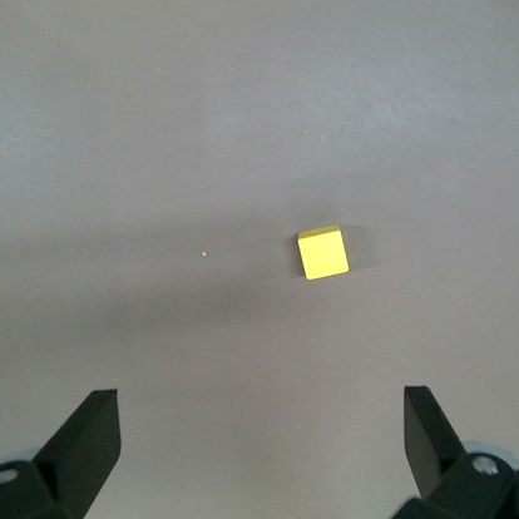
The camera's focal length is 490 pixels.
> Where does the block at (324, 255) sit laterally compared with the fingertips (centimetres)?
Right: 4.9 centimetres
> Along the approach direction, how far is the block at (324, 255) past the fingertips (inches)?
15.3 inches
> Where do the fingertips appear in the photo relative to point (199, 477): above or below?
Above
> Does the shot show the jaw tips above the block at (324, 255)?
No
